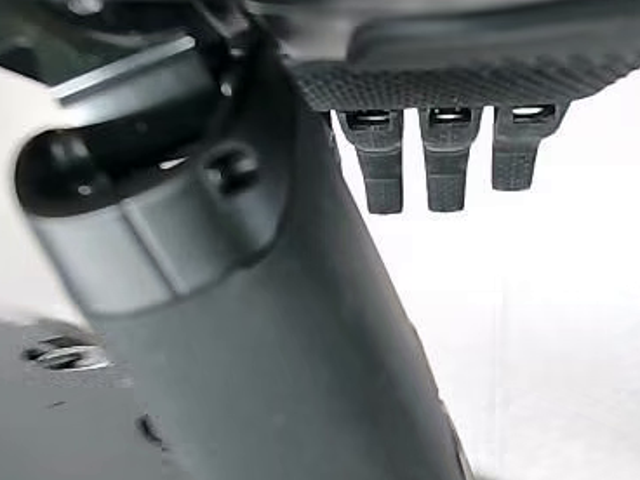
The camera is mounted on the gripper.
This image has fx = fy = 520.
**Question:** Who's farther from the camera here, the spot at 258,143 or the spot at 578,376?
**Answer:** The spot at 578,376

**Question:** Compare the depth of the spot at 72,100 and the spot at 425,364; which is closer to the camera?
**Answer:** The spot at 72,100

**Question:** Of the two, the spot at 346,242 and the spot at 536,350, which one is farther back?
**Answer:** The spot at 536,350

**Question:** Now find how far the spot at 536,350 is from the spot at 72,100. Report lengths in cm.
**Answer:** Around 58.7 centimetres

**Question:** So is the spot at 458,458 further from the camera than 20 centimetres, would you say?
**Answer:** No

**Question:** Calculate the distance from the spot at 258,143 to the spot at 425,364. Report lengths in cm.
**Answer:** Around 4.3 centimetres

